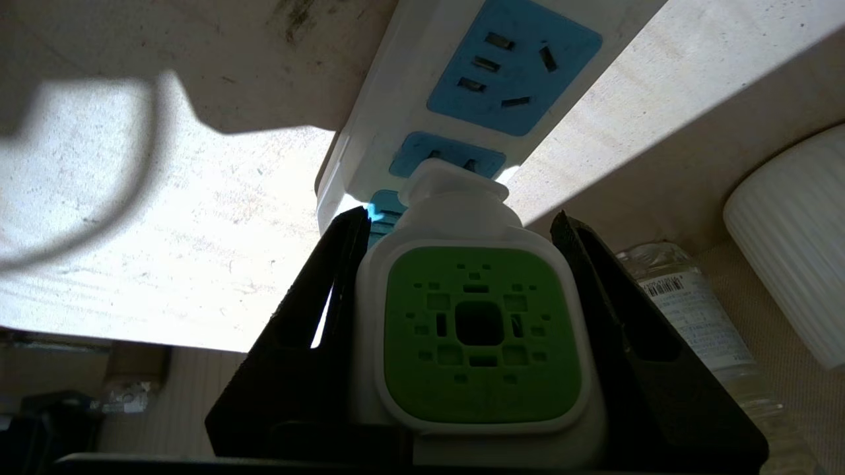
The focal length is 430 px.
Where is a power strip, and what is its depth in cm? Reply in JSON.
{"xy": [485, 68], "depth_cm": 11.5}
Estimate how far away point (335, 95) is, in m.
0.139
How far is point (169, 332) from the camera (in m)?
0.255
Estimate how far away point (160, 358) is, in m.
1.403
